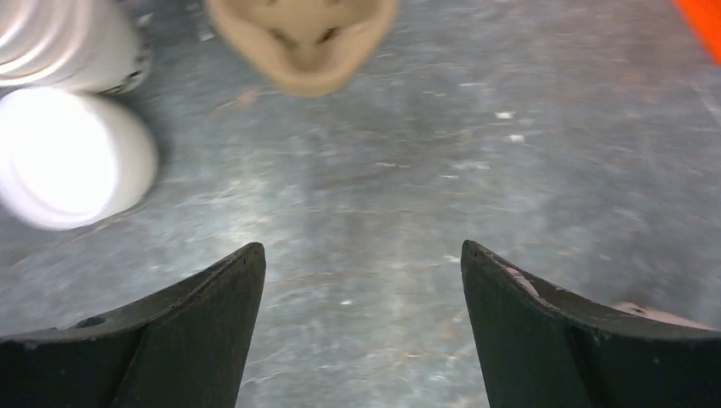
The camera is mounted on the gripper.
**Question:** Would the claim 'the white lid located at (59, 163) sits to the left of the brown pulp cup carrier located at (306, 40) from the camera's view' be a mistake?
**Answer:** no

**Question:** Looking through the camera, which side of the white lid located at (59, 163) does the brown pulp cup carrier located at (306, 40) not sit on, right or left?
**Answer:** left

